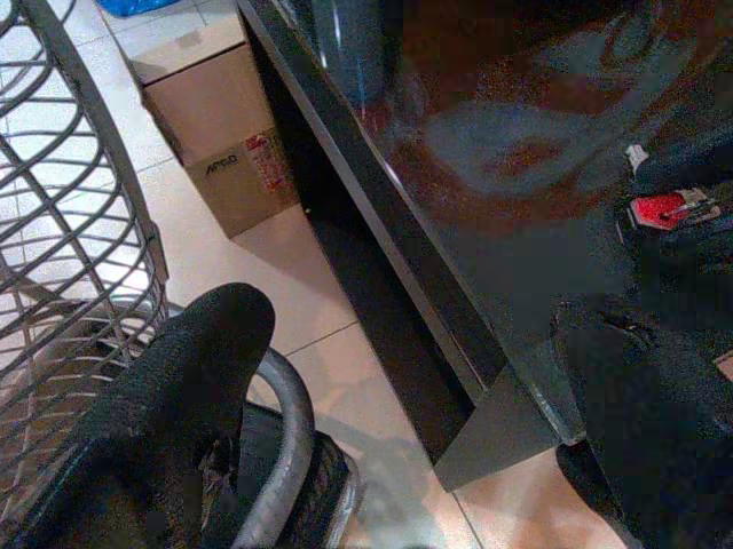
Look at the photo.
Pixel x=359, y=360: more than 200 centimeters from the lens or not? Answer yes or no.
No
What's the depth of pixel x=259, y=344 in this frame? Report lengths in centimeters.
I'd say 9.7 centimeters.
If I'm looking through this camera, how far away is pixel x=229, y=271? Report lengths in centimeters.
It's about 93.1 centimeters away.
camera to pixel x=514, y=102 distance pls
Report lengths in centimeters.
I'd estimate 28.5 centimeters.
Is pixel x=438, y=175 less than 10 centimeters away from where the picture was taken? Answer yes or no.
No
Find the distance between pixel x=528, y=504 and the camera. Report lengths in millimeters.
Approximately 705 millimeters.
